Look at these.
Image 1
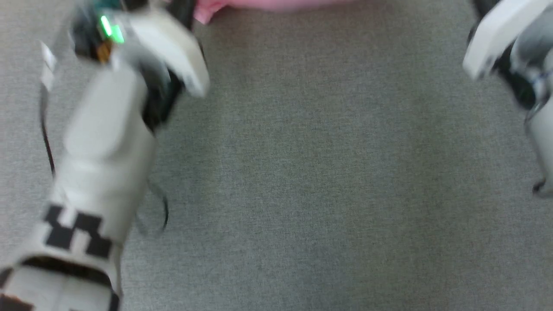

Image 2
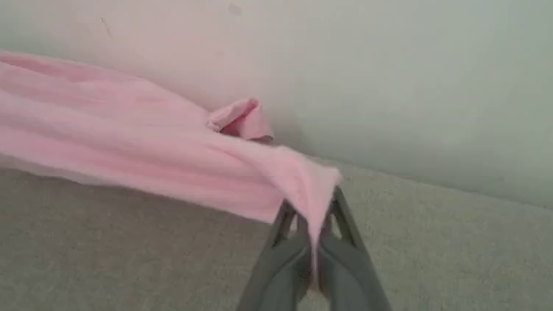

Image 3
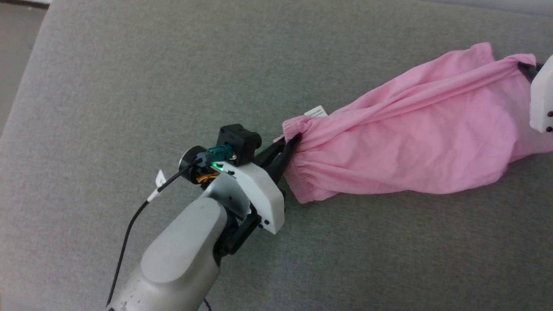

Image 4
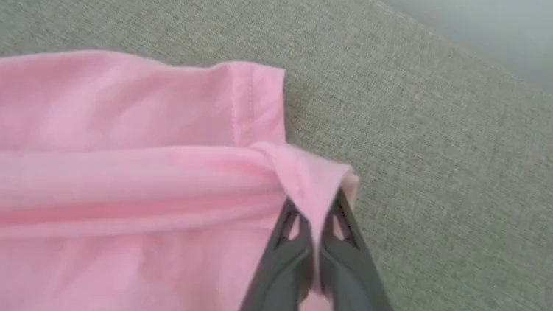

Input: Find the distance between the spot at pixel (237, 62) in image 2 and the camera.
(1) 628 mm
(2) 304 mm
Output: (2)
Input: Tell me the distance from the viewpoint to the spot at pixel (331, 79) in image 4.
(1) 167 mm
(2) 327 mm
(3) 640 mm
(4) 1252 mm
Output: (1)
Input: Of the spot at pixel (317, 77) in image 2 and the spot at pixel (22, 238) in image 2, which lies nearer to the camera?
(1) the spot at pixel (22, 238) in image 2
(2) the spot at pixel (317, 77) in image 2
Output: (1)
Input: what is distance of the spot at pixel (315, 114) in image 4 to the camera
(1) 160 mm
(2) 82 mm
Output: (1)
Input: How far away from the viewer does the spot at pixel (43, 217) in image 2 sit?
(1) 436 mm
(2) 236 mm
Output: (2)
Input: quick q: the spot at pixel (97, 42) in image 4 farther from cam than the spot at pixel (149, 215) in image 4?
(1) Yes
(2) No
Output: (1)
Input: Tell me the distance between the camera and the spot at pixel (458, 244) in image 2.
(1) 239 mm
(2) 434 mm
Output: (1)
